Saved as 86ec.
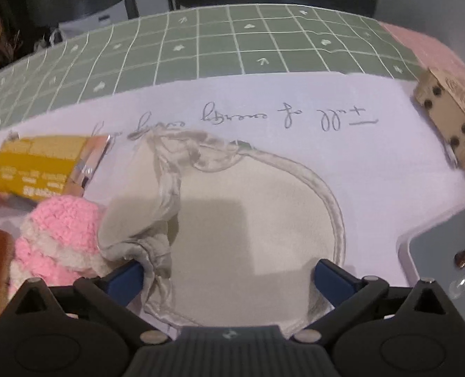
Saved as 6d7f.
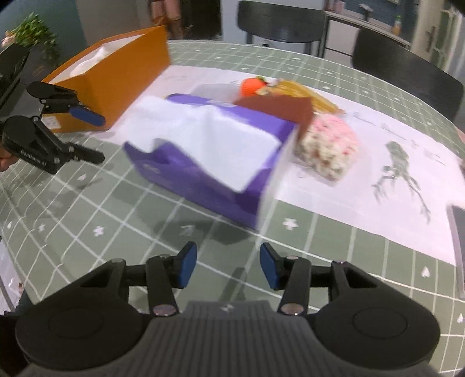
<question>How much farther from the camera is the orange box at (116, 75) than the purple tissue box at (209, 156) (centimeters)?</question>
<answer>roughly 16 cm</answer>
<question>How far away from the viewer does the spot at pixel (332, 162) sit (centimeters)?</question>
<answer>roughly 23 cm</answer>
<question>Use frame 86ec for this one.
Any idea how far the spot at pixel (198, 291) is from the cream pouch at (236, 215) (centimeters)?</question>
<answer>roughly 5 cm</answer>
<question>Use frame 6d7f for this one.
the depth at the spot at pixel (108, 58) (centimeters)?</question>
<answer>roughly 27 cm</answer>
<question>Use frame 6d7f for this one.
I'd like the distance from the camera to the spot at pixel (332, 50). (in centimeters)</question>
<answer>roughly 141 cm</answer>
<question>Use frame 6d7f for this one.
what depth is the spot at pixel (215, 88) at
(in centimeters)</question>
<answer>roughly 38 cm</answer>
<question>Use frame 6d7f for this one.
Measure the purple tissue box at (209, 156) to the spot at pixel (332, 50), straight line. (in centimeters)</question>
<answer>roughly 201 cm</answer>
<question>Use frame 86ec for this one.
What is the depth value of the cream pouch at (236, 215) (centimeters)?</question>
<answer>roughly 15 cm</answer>
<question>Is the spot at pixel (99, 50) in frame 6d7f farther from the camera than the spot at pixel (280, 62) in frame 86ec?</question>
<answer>yes</answer>
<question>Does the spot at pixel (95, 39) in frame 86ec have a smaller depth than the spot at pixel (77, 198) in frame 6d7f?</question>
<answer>no</answer>
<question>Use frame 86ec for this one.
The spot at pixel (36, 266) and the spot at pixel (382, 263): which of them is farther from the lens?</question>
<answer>the spot at pixel (382, 263)</answer>
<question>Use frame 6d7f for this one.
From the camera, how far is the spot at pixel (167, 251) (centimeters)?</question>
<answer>roughly 20 cm</answer>
